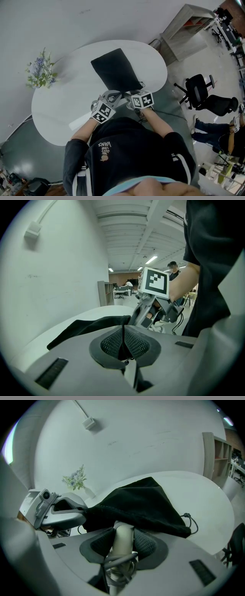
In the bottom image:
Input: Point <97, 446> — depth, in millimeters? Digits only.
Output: 353
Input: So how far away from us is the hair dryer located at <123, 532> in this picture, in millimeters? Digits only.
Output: 95
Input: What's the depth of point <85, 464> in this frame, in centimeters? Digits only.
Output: 44.5
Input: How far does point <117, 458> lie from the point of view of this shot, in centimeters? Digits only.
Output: 41.1
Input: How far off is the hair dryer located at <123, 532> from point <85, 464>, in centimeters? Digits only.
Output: 62.5
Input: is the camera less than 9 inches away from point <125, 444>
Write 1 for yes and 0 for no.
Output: 0
